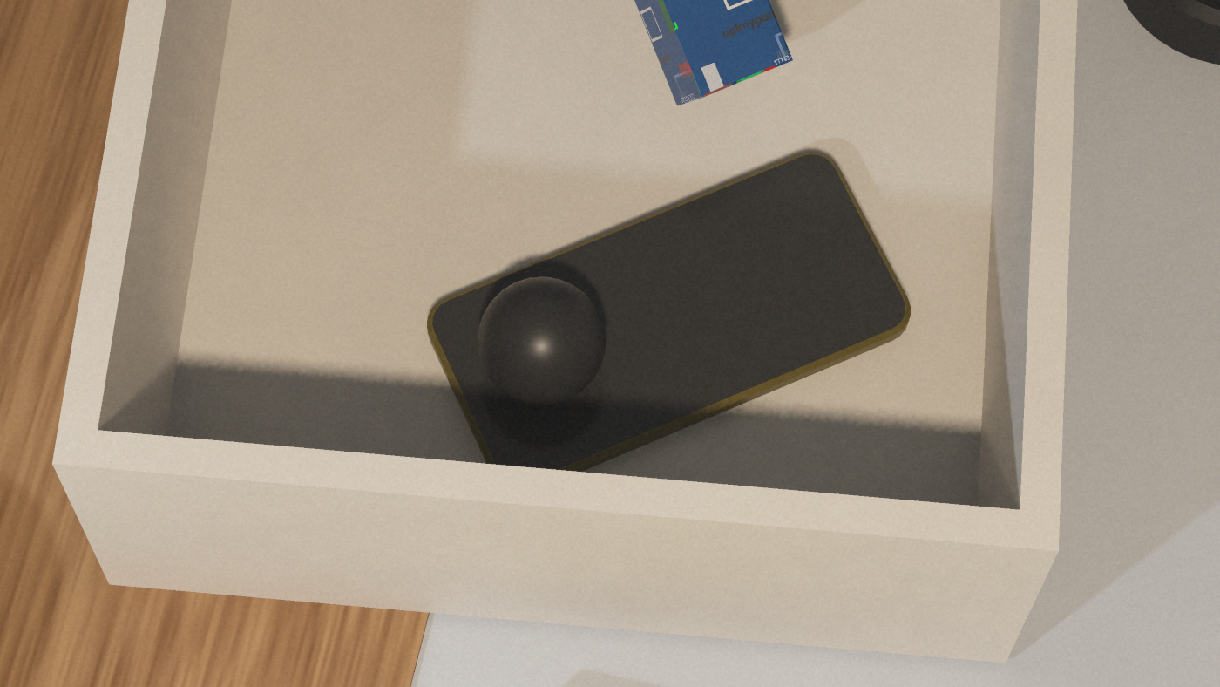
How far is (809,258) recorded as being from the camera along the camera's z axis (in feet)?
3.461

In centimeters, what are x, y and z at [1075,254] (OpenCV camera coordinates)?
(16.4, -3.1, 107.2)

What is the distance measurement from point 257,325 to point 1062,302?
287mm

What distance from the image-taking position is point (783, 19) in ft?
3.605

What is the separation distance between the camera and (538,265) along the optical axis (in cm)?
105.3

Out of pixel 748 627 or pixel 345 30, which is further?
pixel 345 30

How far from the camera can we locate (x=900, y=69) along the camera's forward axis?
109.2cm

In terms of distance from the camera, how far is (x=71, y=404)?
0.916 metres

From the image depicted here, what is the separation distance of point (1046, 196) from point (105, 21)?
0.359 metres

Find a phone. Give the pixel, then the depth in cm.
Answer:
[689, 315], 104.7 cm

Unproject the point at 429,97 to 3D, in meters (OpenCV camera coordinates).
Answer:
(-0.064, -0.088, 1.086)

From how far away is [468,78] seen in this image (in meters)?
1.089

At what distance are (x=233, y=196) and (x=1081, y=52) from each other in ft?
1.014

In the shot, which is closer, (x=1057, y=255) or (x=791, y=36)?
(x=1057, y=255)

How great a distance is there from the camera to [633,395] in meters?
1.035

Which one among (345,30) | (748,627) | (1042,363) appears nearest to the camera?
(1042,363)

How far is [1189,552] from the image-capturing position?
103.1cm

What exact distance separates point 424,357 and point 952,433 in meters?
0.183
